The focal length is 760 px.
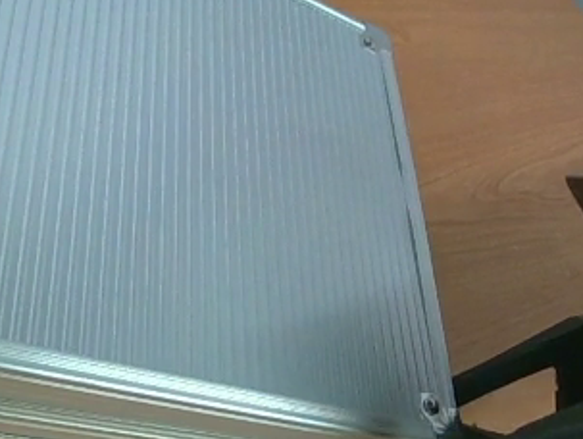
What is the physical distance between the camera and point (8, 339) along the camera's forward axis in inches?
7.25

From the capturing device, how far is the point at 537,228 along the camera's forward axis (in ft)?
1.642

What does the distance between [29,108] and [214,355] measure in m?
0.094

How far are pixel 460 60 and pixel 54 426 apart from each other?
41.6cm

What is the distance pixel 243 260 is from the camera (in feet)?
0.817

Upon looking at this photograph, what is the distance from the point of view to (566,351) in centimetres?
29.5

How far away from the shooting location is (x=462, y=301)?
16.47 inches

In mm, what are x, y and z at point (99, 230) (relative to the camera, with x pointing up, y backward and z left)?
(-3, -219, 57)

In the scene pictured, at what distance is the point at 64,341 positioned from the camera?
19.4 centimetres

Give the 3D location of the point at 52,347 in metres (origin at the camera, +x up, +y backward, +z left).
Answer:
(-0.034, -0.191, 0.063)

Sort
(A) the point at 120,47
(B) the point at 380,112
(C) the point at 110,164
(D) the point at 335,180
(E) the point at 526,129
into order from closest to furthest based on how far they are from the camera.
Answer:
(C) the point at 110,164 < (A) the point at 120,47 < (D) the point at 335,180 < (B) the point at 380,112 < (E) the point at 526,129

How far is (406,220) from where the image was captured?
31.5 cm

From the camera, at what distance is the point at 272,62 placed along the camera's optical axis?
0.311 metres

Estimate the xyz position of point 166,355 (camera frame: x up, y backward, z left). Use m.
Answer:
(-0.039, -0.213, 0.036)

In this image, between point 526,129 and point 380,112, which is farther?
point 526,129

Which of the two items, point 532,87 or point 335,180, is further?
point 532,87

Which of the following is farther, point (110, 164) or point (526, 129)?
point (526, 129)

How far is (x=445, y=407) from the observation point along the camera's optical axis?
0.276 metres

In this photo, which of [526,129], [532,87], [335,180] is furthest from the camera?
[532,87]

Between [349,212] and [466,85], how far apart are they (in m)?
0.275

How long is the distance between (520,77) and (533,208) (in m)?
0.127

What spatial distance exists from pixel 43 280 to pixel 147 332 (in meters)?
0.033

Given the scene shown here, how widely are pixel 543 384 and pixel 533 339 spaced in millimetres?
141
